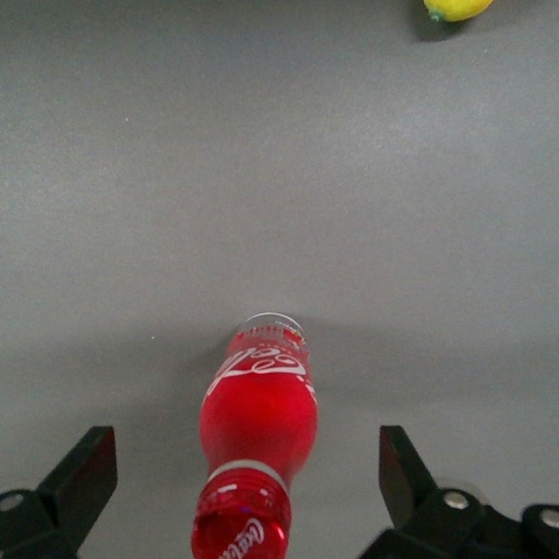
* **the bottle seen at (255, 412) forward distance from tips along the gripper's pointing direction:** 1.4 centimeters
